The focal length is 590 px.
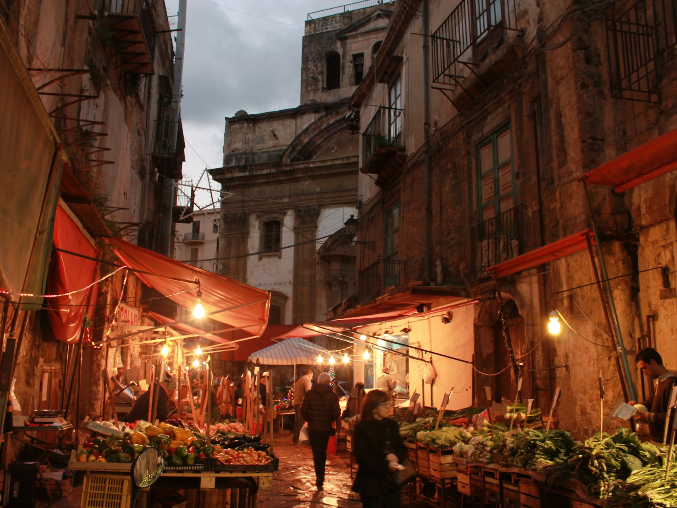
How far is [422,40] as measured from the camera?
14527 mm

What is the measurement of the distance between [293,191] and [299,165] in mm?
1362

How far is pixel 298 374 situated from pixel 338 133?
38.3ft

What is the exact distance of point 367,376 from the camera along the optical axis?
62.2 ft

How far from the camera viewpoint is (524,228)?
931 cm

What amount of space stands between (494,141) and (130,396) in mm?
8227

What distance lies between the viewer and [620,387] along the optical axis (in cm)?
689

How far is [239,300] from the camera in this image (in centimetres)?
945

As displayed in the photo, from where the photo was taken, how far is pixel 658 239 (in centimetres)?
666

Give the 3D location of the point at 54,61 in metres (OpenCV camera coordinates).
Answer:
(-3.79, -2.56, 7.83)

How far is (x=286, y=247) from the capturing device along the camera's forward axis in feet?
83.4

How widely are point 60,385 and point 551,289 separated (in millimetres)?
7481

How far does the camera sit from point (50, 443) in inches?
296

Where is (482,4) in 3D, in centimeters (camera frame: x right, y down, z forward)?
(279, -482, 1131)

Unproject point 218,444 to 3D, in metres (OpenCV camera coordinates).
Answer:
(-1.55, 2.46, 7.57)

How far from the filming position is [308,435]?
9.29 meters

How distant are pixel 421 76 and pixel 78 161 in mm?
8805

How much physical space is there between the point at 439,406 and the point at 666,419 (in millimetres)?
7863

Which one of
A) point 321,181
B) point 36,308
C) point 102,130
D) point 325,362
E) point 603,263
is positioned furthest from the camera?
point 321,181

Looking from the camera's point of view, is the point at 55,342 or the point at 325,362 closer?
the point at 55,342

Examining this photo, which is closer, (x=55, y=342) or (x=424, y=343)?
(x=55, y=342)

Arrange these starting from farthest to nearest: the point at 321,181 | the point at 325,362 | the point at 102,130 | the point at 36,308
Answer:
the point at 321,181
the point at 325,362
the point at 102,130
the point at 36,308

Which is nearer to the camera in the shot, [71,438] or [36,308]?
[36,308]
